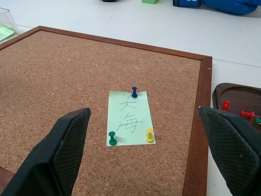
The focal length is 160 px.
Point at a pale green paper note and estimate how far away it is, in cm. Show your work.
Pixel: (128, 118)
Edge pixels: (108, 118), (151, 119)
Apparent span = √((151 - 108)² + (119 - 118)²) = 43 px
Physical span ≈ 5.0 cm
Distance = focal length × physical span / apparent span = 160 × 5.0 / 43 = 18.6 cm
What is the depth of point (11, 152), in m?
0.151
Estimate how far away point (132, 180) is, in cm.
13.5
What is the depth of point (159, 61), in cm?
26.7
